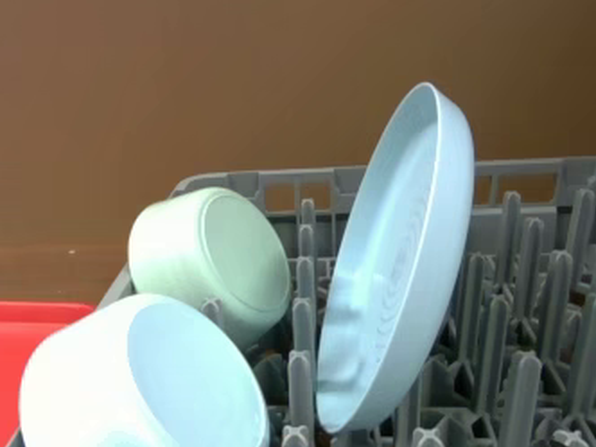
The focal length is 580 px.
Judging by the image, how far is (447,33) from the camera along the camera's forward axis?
565 millimetres

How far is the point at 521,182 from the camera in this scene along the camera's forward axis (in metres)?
0.520

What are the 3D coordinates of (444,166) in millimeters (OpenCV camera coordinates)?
(59, -23, 245)

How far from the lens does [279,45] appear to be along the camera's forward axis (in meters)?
0.571

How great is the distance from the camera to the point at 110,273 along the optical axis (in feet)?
1.893

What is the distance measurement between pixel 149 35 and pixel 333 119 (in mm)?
199

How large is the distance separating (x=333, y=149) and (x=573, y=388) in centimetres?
33.5

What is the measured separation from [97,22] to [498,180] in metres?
0.403

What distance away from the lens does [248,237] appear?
37.8cm

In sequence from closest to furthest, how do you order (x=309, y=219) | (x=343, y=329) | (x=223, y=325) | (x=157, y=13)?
1. (x=223, y=325)
2. (x=343, y=329)
3. (x=309, y=219)
4. (x=157, y=13)

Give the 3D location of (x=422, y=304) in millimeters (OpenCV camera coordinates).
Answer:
(48, 32, 230)

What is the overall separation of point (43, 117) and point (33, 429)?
1.501 feet

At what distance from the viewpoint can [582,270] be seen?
488 mm

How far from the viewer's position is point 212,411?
9.74 inches

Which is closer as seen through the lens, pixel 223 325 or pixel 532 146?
pixel 223 325

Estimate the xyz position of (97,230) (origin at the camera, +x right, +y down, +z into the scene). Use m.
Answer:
(-0.228, 0.008, 0.646)

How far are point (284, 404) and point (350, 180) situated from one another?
225 mm

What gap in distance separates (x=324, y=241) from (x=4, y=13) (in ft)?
1.275

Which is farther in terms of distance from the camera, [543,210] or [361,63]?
[361,63]

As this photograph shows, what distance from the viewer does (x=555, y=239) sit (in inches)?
20.70

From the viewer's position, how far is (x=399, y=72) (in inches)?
22.78

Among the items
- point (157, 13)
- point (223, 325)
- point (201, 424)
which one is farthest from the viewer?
point (157, 13)

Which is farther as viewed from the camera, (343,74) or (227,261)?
(343,74)
